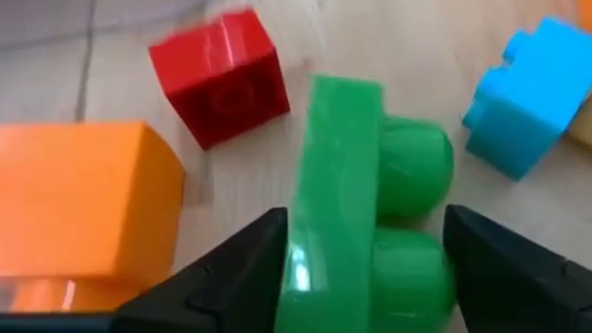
(1) If the small red block seen at (215,60) tows the green block seen at (367,289) behind it, which way is the pair heading in the image, left or right?
Solution: left
(2) If a flashlight at the green block seen at (367,289) were aimed straight at the orange block seen at (47,201), which way across the photo would its beam point, left or right?
Solution: left
